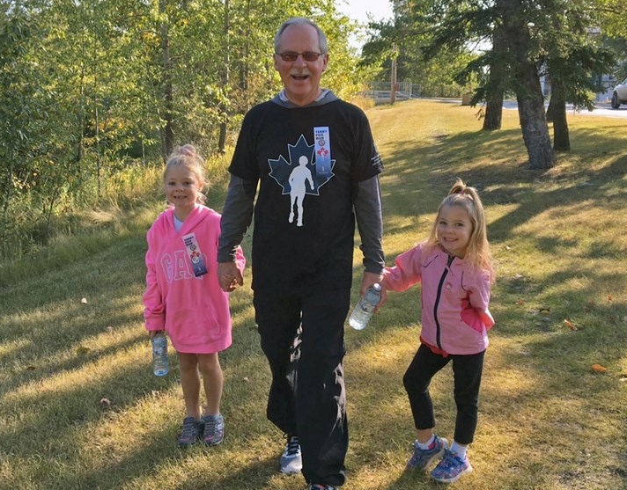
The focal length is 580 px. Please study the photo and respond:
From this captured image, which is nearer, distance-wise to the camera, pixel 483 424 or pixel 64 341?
pixel 483 424

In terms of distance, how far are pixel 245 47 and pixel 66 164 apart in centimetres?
643

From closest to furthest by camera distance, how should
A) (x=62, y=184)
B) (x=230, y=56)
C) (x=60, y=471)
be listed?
(x=60, y=471) < (x=62, y=184) < (x=230, y=56)

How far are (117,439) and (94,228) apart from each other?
23.3 feet

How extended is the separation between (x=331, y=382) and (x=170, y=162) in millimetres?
1542

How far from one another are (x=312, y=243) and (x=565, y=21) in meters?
10.8

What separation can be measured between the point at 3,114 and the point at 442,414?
276 inches

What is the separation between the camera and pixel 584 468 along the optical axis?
3110 mm

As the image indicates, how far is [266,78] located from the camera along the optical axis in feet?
51.8

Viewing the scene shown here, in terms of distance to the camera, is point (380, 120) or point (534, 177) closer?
point (534, 177)

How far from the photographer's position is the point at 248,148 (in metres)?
2.78

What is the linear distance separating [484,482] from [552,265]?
13.6 feet

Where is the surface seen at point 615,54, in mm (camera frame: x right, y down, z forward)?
(6058, -3812, 11579)

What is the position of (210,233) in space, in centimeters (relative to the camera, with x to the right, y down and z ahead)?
(-58, -7, 328)

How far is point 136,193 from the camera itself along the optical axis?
1244 centimetres

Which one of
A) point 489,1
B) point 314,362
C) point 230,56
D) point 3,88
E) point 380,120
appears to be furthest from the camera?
point 380,120

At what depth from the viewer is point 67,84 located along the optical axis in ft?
32.8

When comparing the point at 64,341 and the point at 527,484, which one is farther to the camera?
the point at 64,341

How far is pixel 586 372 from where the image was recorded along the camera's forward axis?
414 centimetres

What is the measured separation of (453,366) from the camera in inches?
116

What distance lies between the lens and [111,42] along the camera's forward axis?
1135 cm

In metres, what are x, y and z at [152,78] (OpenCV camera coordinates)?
(-3.60, -3.73, 12.90)

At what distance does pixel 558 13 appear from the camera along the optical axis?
1109cm
